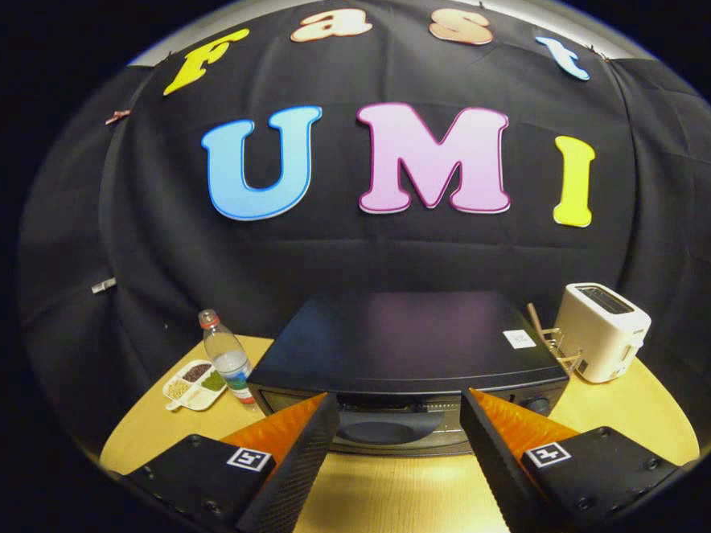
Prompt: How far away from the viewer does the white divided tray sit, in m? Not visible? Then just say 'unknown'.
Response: Looks like 0.443 meters.

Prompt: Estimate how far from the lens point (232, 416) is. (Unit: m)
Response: Roughly 0.373 meters from the viewpoint.

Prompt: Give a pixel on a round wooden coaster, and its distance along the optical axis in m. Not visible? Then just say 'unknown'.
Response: unknown

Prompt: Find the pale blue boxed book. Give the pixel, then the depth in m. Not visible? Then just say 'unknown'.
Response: unknown

